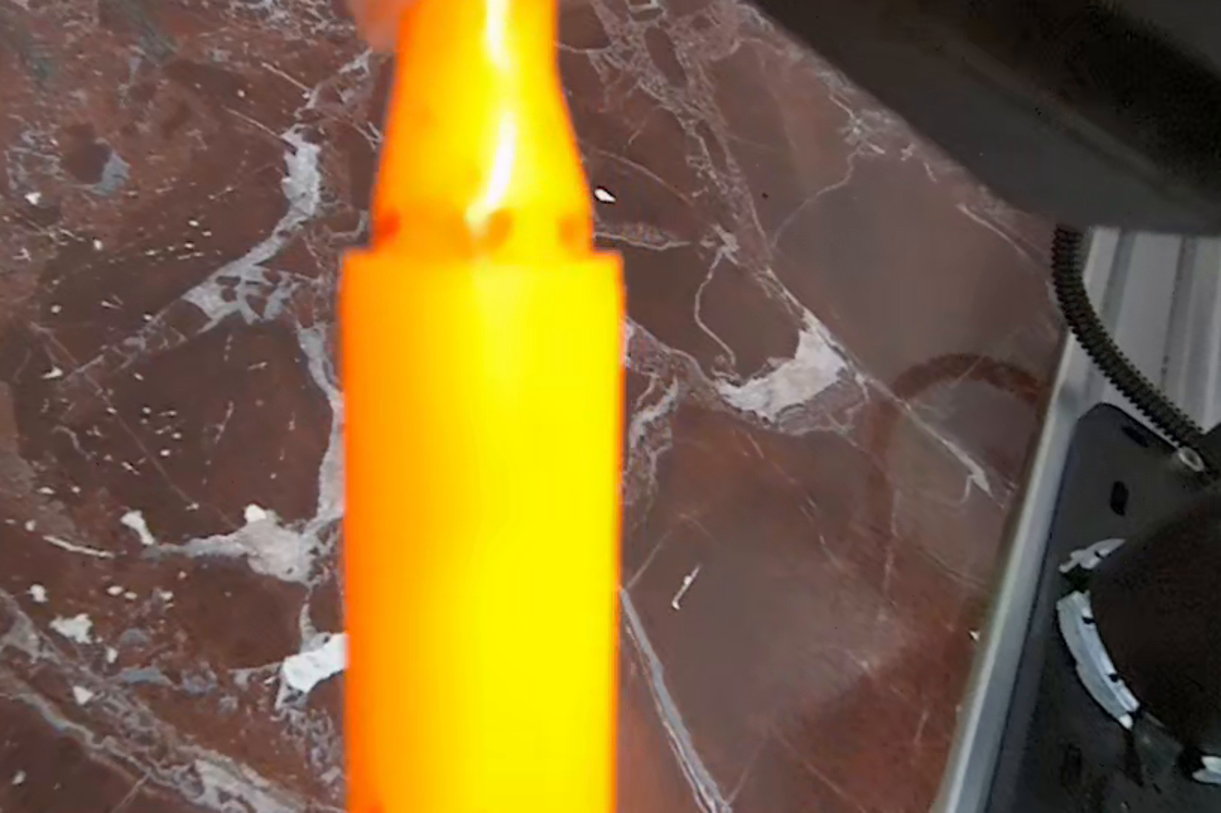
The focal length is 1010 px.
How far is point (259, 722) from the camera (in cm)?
23.8
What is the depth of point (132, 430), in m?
0.27
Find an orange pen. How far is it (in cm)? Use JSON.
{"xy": [481, 631], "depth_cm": 5.0}
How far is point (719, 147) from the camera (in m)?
0.42
